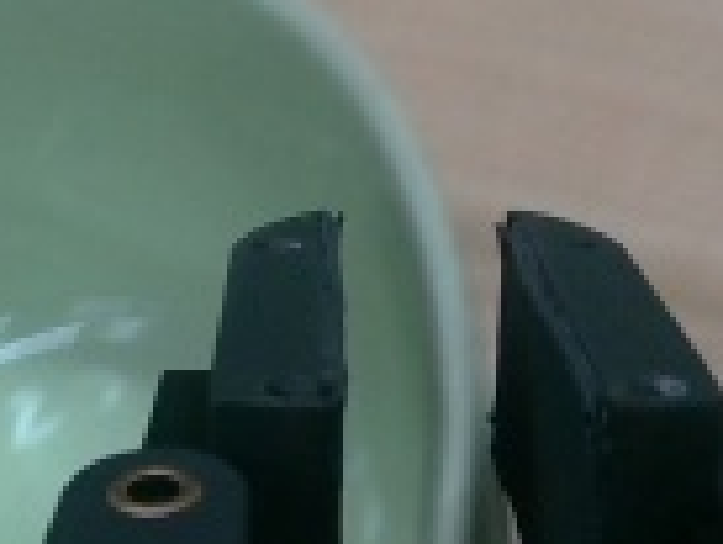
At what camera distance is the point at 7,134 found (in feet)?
0.572

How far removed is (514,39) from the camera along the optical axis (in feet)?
0.895

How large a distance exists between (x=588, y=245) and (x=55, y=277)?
0.353ft

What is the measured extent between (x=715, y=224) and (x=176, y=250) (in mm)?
119

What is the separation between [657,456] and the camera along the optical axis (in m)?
0.076

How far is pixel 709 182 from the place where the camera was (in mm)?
245

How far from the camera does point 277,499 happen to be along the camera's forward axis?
7.7cm

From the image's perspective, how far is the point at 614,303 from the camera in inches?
3.49

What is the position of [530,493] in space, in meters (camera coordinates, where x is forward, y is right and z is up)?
(0.090, 0.013, -0.017)

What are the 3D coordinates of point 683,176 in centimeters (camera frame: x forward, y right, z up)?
(24.6, 6.8, 2.0)

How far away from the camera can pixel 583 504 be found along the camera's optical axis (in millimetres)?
79

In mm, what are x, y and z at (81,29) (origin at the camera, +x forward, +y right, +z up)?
(166, -41, 35)

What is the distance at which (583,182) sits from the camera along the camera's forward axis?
0.247m

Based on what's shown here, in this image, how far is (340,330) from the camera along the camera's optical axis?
86mm

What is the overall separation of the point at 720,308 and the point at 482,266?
0.047 metres

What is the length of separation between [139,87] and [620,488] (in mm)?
112

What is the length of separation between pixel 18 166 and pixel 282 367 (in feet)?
0.362
